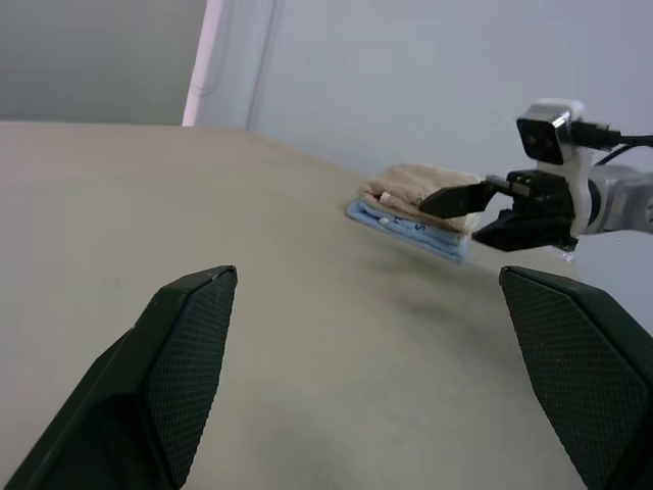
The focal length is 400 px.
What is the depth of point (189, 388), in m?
0.07
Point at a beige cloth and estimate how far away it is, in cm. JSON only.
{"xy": [398, 191], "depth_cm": 54.3}
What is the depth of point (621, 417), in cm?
6.2
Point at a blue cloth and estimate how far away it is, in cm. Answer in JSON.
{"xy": [447, 244], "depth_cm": 49.7}
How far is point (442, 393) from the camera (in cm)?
25.4
